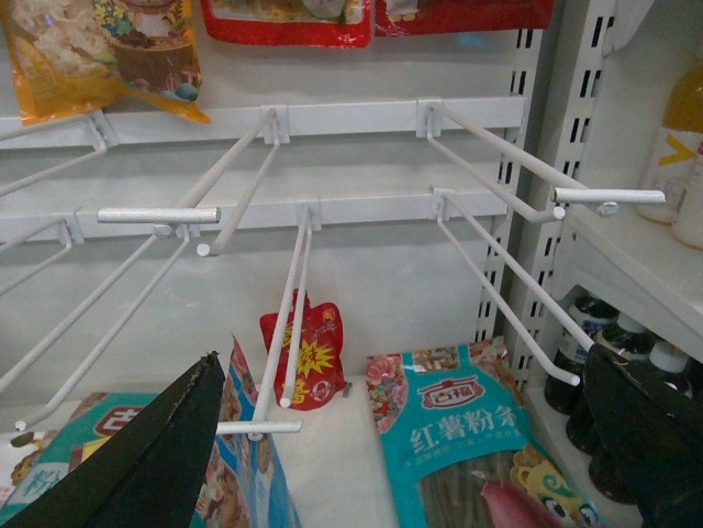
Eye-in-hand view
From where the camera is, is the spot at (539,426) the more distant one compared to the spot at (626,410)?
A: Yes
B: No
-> A
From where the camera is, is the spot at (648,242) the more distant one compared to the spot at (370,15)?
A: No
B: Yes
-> B
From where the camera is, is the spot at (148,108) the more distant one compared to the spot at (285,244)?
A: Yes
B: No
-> B
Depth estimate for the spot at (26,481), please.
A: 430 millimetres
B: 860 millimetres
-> A
